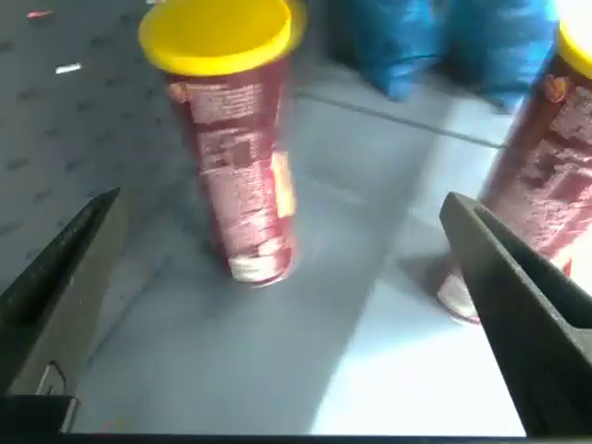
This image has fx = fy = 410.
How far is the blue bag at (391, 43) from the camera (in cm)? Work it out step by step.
True size ≈ 8.7 cm
Endpoints: (356, 54), (437, 31)
Apparent size = √((437 − 356)² + (54 − 31)²) = 84 px
Depth = focal length × true size / apparent size = 410 × 8.7 / 84 = 42.5 cm
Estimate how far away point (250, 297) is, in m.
0.327
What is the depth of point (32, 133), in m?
0.198
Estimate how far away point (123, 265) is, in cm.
30.6
